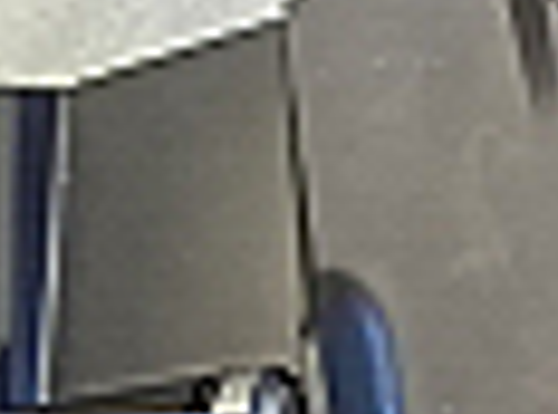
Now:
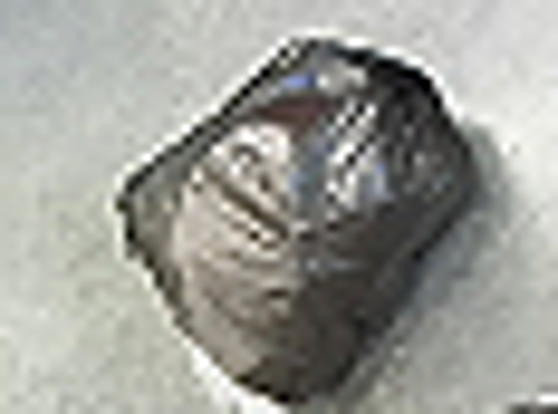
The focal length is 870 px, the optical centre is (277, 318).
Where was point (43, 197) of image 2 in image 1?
out of view
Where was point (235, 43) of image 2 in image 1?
out of view
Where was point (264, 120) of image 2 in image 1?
out of view
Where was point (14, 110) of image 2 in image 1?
out of view
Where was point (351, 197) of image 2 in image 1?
out of view
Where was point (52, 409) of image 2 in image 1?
out of view
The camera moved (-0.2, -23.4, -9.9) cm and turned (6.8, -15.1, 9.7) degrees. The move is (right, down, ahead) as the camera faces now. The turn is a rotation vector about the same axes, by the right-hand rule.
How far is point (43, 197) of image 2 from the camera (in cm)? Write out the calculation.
In image 1: out of view, so can't triangulate
Depth ≈ 134.4 cm
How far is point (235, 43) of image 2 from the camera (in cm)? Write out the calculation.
In image 1: out of view, so can't triangulate
Depth ≈ 114.8 cm
